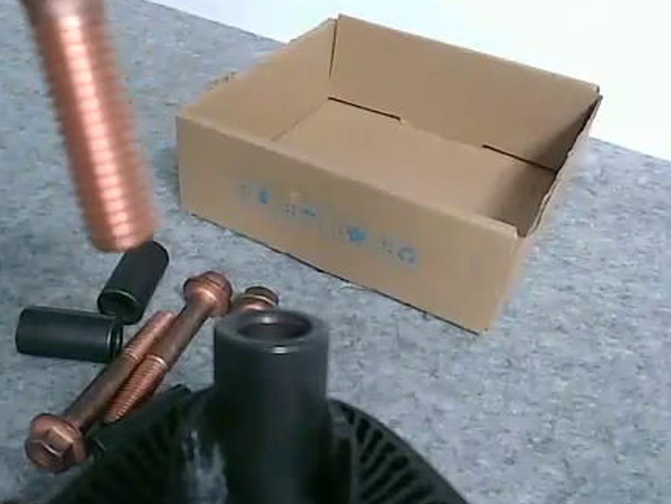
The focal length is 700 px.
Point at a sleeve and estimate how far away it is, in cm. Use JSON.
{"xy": [272, 363], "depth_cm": 10.5}
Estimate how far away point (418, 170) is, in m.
0.378
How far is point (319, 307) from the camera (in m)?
0.290
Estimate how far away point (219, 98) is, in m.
0.321
